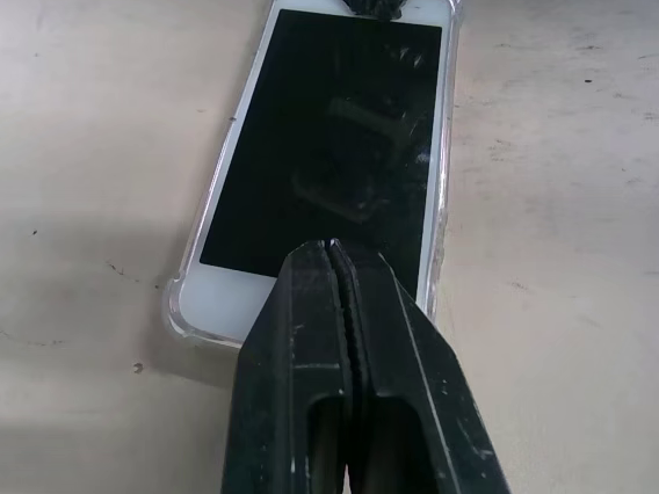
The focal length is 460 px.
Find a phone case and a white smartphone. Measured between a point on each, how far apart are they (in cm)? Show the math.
Phone case: pixel (173, 318), depth ~ 10.5 cm
White smartphone: pixel (335, 150), depth ~ 12.2 cm
Gap across the image ~ 5.7 cm
Depth gap = 12.2 - 10.5 = 1.7 cm
Straight-line distance = sqrt(gap across the image**2 + depth gap**2) = sqrt(5.7**2 + 1.7**2) = 5.9 cm
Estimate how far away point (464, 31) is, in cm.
14.0
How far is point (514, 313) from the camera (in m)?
0.10
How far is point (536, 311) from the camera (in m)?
0.10
